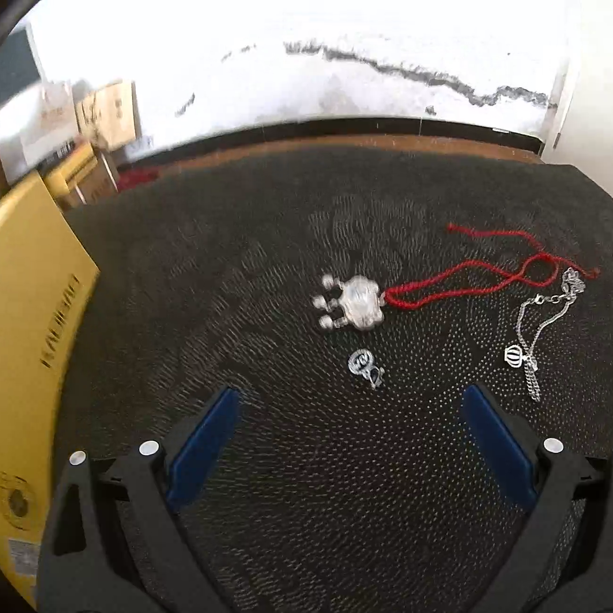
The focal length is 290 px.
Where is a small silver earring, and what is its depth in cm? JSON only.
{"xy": [366, 368], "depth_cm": 14.4}
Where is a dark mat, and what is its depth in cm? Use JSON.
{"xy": [300, 472], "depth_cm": 11.4}
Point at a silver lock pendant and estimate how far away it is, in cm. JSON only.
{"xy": [357, 304], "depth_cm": 15.8}
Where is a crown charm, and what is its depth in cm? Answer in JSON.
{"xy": [514, 356], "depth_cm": 14.3}
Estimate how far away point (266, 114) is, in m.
1.139
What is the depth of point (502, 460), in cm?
7.1
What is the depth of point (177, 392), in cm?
13.3
